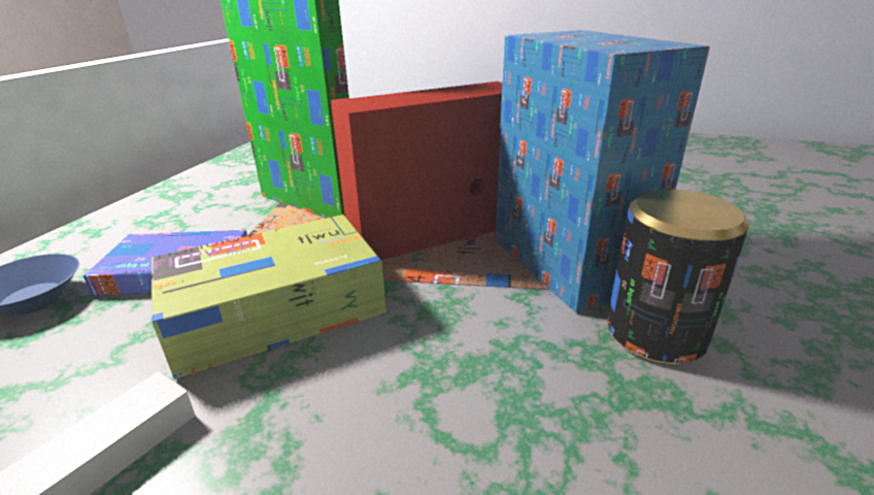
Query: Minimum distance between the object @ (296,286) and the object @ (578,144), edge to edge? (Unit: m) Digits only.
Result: 0.145
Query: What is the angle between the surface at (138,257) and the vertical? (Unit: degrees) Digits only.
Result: 90
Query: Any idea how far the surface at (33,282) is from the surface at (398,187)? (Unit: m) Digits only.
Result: 0.352
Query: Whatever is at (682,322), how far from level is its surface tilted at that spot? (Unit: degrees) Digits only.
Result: 90
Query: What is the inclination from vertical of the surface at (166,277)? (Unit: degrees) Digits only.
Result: 90
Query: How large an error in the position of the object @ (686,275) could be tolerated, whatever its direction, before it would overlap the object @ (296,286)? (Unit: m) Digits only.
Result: 0.181
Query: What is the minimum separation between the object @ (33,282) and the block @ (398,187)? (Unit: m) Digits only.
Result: 0.244
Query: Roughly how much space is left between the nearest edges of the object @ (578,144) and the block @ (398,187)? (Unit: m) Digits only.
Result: 0.020
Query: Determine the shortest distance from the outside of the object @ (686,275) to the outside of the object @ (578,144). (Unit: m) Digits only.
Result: 0.010
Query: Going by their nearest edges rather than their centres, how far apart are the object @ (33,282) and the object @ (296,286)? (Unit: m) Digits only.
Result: 0.089
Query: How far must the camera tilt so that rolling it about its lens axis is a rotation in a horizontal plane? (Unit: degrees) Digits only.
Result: 61
